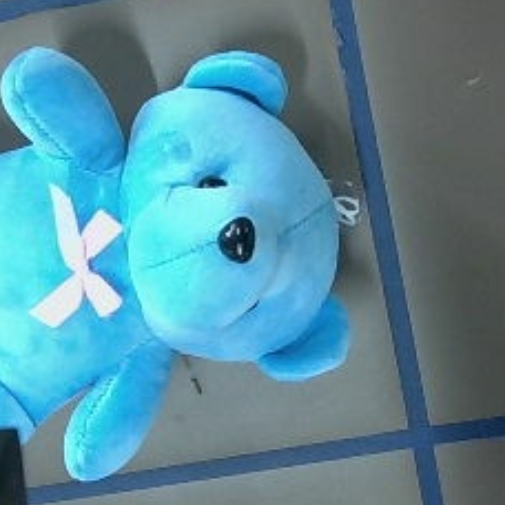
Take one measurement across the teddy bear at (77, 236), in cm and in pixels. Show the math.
Real span ≈ 16.1 cm
Edges: (9, 62), (151, 423)
Span in the image = √((151 - 9)² + (423 - 62)²) = 388 px
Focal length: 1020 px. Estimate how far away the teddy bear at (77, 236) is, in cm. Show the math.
Depth = focal length × real span / span in the image = 1020 × 16.1 / 388 = 42.3 cm
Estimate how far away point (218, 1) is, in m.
0.455
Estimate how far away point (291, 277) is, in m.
0.406
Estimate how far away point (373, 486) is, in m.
0.483
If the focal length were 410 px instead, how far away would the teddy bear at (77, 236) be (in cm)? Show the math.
Depth = focal length × real span / span in the image = 410 × 16.1 / 388 = 17.0 cm
